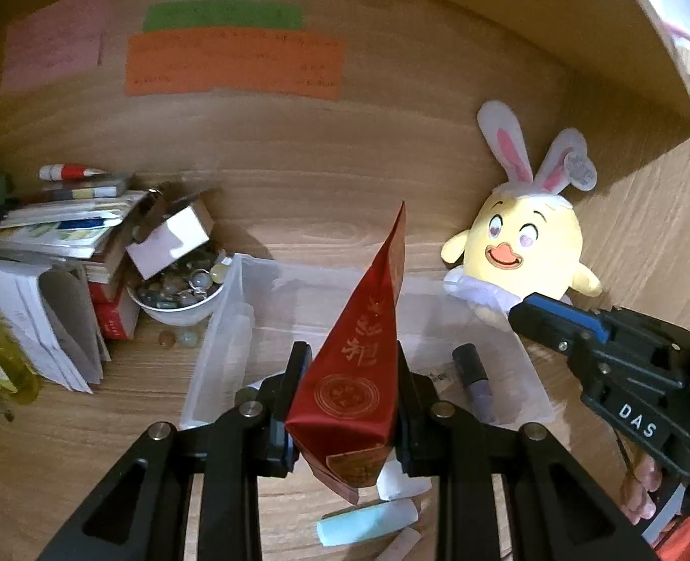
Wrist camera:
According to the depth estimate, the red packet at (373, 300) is ten centimetres from the camera.
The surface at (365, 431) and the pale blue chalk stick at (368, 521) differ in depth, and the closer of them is the surface at (365, 431).
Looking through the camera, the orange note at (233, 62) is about twenty-one centimetres away.
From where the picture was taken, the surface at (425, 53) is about twenty-four centimetres away.
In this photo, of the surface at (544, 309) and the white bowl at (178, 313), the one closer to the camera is the surface at (544, 309).
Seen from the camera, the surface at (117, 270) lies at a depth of twenty-one centimetres.
